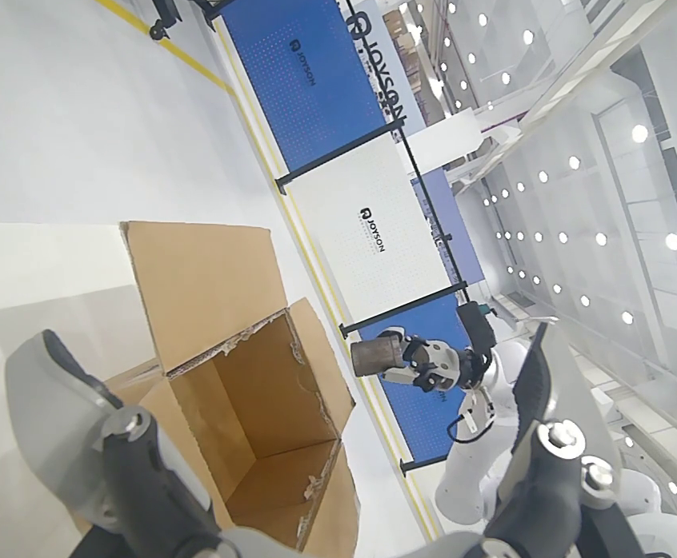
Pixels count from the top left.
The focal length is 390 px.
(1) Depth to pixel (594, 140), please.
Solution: 5.48 m
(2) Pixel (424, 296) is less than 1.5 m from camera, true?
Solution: no
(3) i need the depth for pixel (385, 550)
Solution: 2.52 m
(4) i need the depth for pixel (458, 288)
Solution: 3.10 m
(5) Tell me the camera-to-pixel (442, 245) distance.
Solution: 3.35 m
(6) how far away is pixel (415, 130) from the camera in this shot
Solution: 5.78 m
